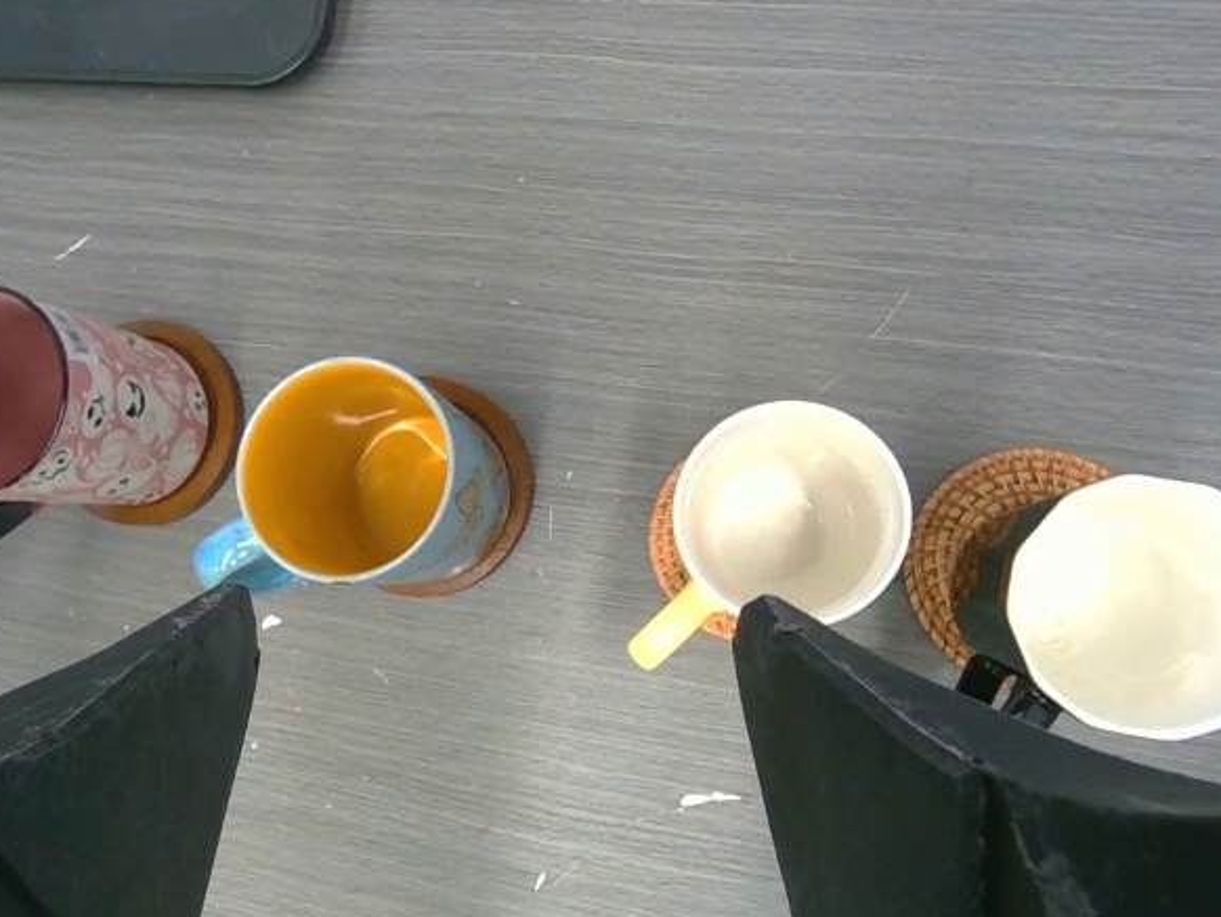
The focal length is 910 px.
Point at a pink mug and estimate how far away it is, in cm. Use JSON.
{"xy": [43, 406], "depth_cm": 35.8}
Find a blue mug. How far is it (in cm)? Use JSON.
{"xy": [370, 466], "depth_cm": 44.2}
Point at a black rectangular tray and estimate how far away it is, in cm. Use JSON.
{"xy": [210, 36], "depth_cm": 49.9}
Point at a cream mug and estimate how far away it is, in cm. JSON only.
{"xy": [791, 504], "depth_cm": 33.8}
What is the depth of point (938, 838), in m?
0.080
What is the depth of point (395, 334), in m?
0.467
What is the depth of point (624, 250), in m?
0.448
